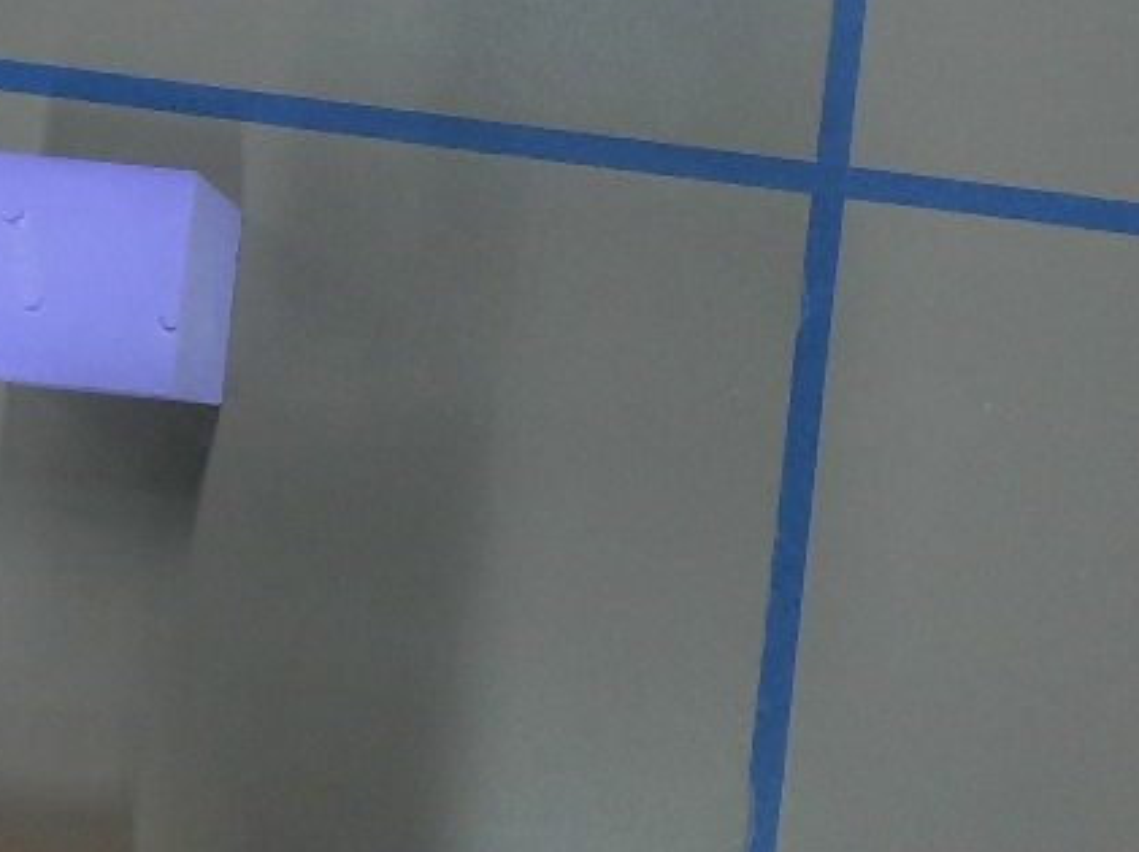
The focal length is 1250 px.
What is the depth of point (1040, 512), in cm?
37.4
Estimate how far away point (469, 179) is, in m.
0.391
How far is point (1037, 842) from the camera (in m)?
0.363
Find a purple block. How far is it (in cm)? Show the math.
Location: (93, 282)
Endpoints: (81, 389), (105, 163)
Size in the image = √((105 - 81)² + (389 - 163)²) = 227 px
True size ≈ 6.0 cm
Distance = focal length · true size / size in the image = 1250 · 6.0 / 227 = 33.0 cm
